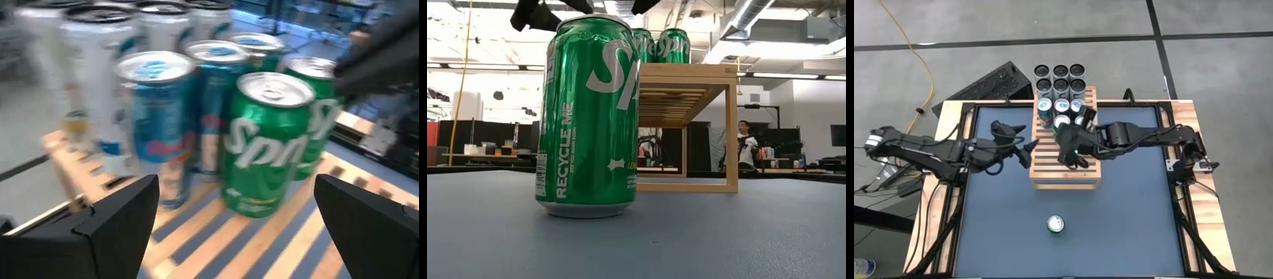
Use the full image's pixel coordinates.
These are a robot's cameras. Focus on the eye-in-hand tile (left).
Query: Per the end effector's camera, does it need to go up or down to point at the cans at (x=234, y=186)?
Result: Down
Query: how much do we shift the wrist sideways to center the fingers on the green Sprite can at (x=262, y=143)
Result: Right by 2.5cm
